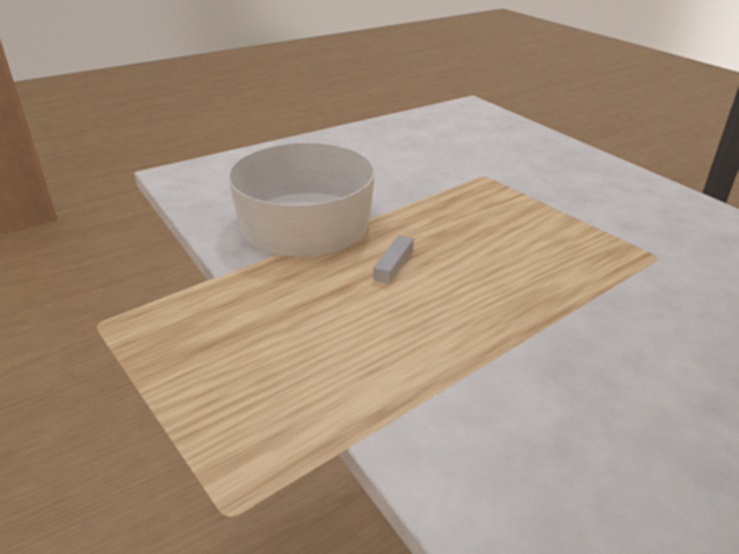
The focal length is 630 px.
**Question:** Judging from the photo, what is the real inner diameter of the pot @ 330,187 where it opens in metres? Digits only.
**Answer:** 0.210

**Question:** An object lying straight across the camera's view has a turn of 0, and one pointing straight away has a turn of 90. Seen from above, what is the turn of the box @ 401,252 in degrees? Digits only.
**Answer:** 67

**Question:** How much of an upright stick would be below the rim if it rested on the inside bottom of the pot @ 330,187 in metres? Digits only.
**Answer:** 0.085

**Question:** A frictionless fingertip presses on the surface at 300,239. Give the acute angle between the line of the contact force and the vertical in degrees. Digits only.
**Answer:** 83

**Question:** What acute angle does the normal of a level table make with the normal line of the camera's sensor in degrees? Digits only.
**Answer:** 55

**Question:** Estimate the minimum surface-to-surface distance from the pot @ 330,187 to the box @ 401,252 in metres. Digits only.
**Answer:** 0.056

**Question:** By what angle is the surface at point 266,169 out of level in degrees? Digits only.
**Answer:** 85

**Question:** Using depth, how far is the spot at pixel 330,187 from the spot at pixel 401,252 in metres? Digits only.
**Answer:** 0.235

